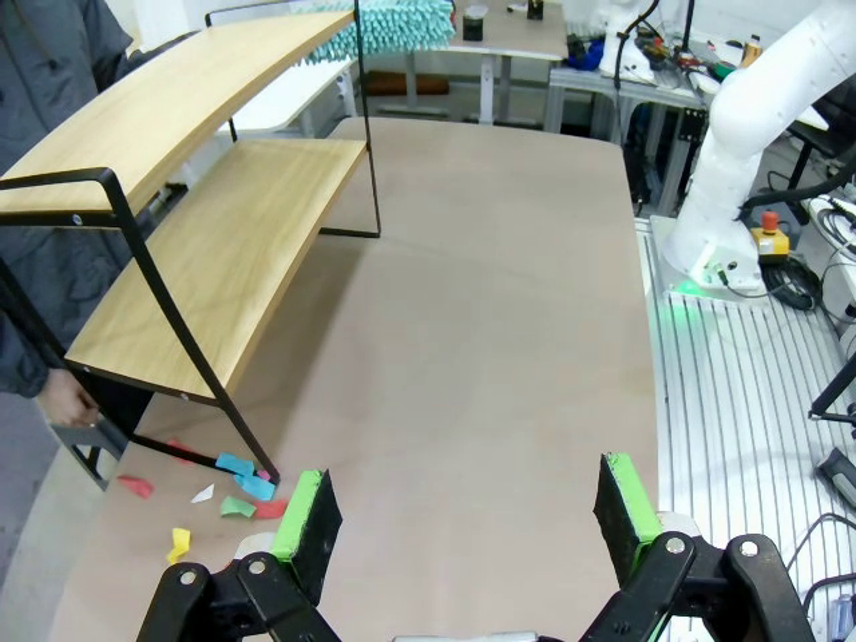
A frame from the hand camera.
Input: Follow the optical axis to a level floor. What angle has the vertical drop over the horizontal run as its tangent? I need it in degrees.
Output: 49
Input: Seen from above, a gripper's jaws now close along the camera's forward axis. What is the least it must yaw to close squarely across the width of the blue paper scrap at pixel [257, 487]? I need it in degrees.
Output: 20
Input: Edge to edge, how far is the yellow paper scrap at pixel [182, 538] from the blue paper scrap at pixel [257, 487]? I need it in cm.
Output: 7.4
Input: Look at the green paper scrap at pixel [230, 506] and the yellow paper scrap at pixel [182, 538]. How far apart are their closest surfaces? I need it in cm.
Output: 3.8
